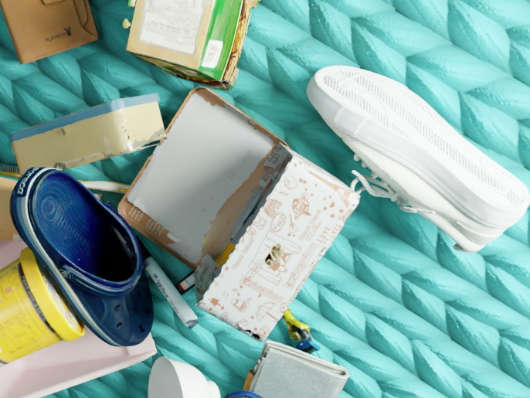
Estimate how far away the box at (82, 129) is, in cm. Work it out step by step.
Opposite edges: (1, 167), (164, 125)
Physical span across the view ≈ 18.5 cm
Apparent span = √((164 - 1)² + (167 - 125)²) = 168 px
Focal length ≈ 710 px
Depth = focal length · physical span / apparent span = 710 · 18.5 / 168 = 78.2 cm
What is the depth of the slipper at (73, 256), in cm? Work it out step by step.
Opposite edges: (28, 169), (147, 336)
Physical span across the view ≈ 22.6 cm
Apparent span = √((147 - 28)² + (336 - 169)²) = 205 px
Depth = focal length · physical span / apparent span = 710 · 22.6 / 205 = 78.3 cm
